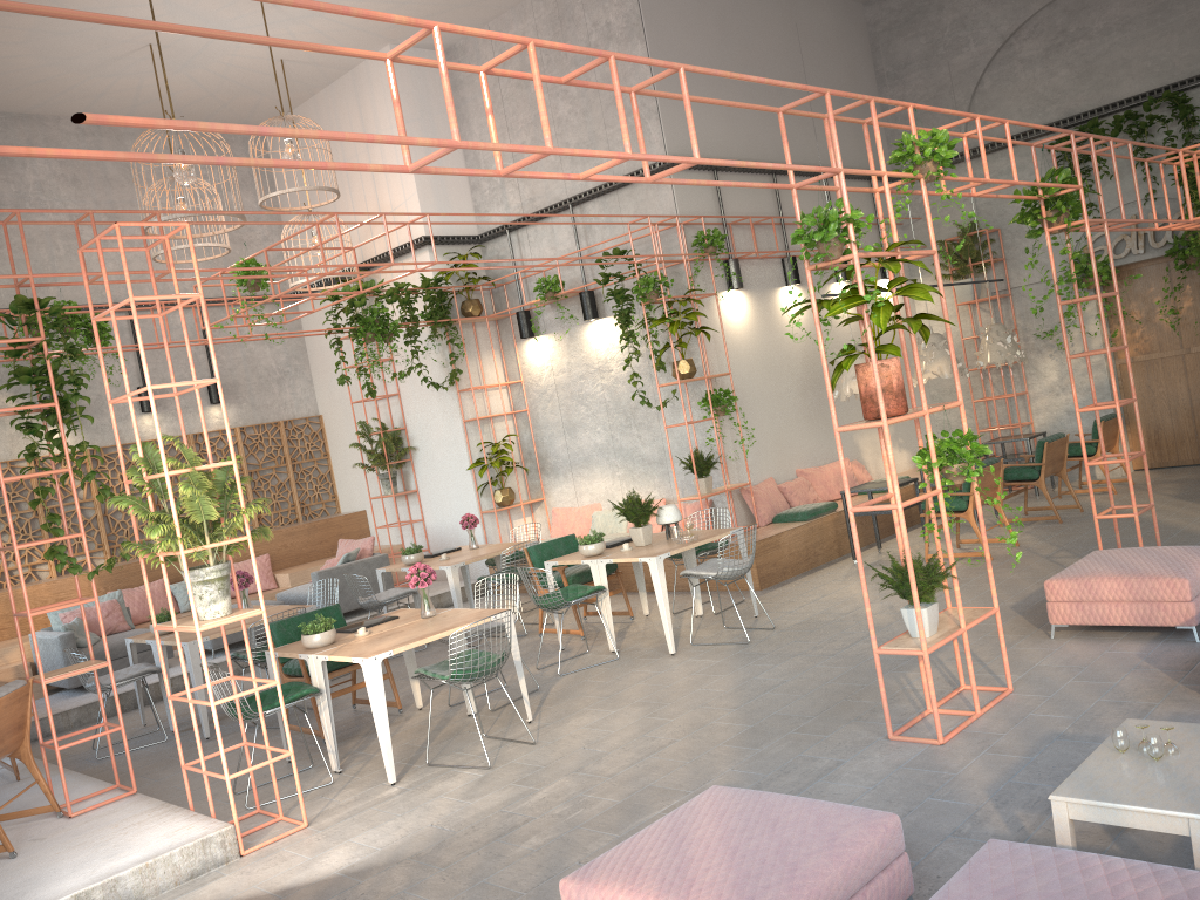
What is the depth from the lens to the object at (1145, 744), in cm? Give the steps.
Edge pixels: (1111, 740), (1178, 747)
True size parallel to the image plane ~ 25.2 cm
Size in pixels = sqrt((1178 - 1111)**2 + (747 - 740)**2) = 67 px
Focal length ~ 1040 px
Distance from the camera = focal length * true size / size in pixels = 1040 * 25.2 / 67 = 391.2 cm
